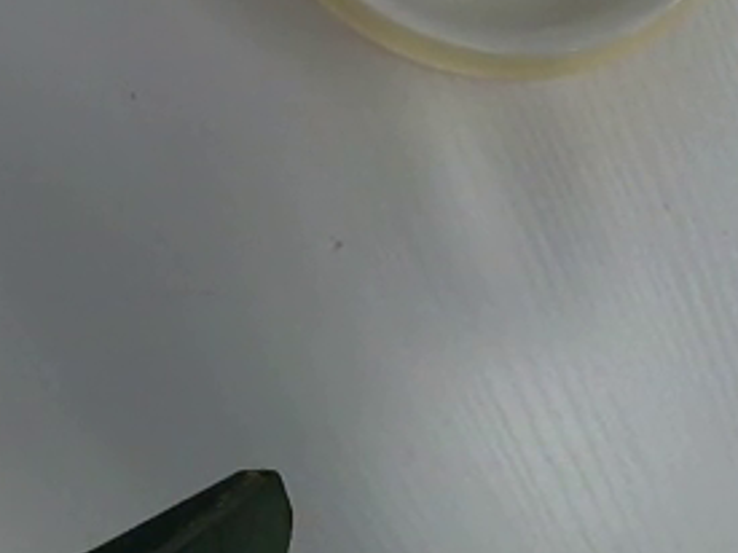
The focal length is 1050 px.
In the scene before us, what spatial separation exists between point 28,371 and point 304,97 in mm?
96

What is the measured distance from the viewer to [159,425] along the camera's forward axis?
0.916 feet

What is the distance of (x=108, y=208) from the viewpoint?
27.2cm

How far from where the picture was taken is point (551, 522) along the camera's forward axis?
28.4 cm

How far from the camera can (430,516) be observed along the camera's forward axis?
0.284 m

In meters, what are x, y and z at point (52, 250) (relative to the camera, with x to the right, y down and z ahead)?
(-0.075, -0.005, 0.273)

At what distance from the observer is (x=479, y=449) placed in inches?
11.06

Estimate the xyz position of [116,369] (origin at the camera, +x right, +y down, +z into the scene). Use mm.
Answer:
(-62, 24, 277)

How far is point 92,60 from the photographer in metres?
0.267

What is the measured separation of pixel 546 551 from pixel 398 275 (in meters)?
0.088

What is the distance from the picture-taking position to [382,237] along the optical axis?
27.3 cm

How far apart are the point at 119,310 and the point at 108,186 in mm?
30

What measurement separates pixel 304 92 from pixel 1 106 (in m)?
0.070

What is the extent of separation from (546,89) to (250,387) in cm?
10.7

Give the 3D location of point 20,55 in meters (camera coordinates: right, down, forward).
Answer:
(-0.079, -0.051, 0.267)

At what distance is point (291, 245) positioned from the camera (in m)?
0.273

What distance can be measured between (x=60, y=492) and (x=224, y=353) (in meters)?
0.055

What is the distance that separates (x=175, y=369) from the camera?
0.277 meters
